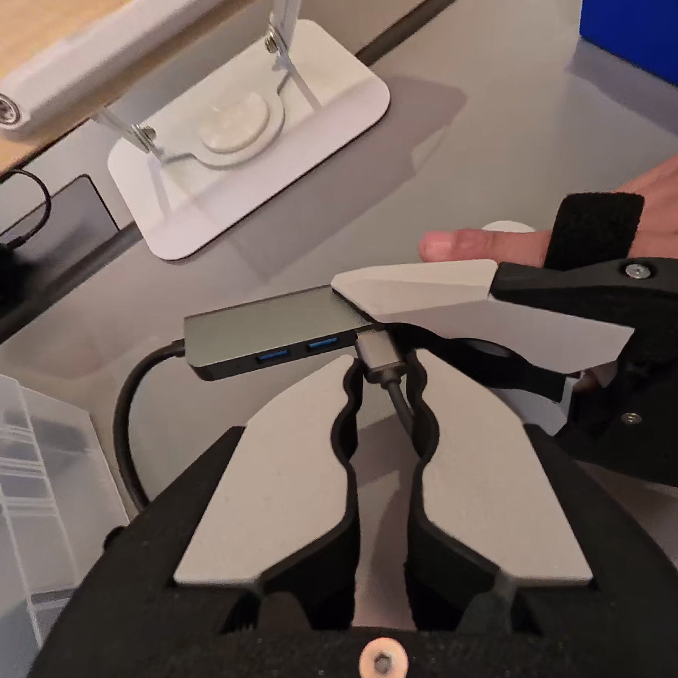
What distance is the spot at (439, 563) from the camera at? (Unit: meters) A rough figure will do. Tell me briefly. Answer: Depth: 0.06 metres.
What distance is the spot at (101, 495) from the camera at? (Unit: meters) A rough figure will do. Tell me briefly. Answer: Depth: 0.25 metres.
What distance is the spot at (208, 159) from the camera at? (Unit: meters) A rough figure will do. Tell me briefly. Answer: Depth: 0.36 metres.
What distance is the spot at (114, 479) from the camera at? (Unit: meters) A rough figure will do. Tell me briefly. Answer: Depth: 0.27 metres.
